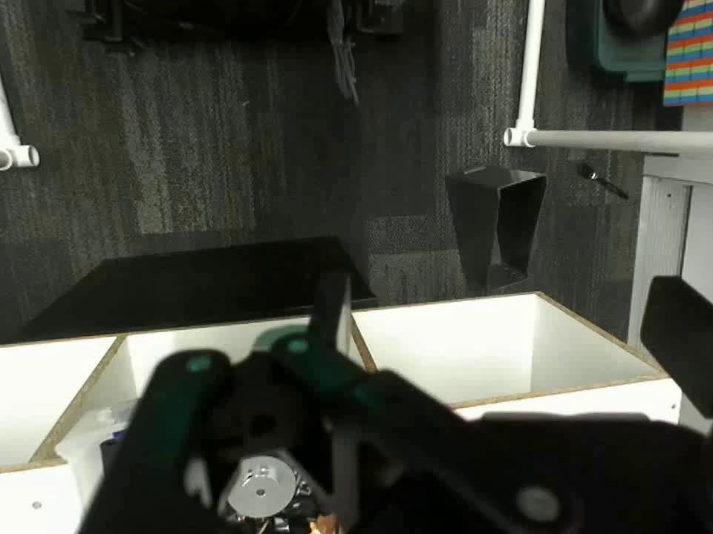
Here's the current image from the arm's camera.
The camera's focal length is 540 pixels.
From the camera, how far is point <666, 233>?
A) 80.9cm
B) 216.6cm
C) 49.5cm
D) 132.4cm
D
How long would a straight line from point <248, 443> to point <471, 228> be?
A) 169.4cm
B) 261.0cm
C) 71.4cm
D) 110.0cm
D
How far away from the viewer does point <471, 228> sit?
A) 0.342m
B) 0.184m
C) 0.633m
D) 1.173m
D
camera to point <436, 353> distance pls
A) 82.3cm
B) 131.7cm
A
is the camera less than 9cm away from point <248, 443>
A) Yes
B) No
B
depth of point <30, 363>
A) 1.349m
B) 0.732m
B
